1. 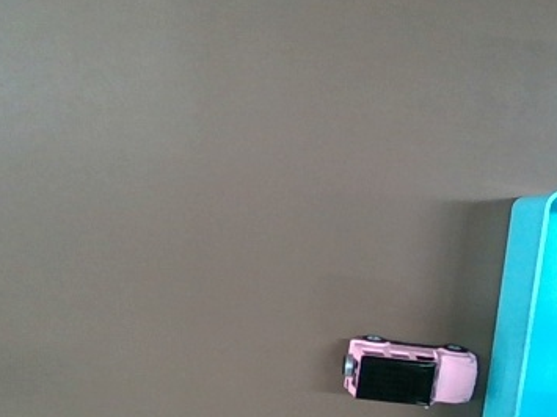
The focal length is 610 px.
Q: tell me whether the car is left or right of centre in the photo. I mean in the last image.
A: right
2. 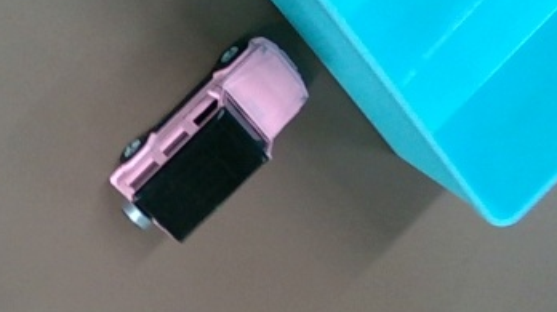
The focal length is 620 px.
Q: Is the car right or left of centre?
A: left
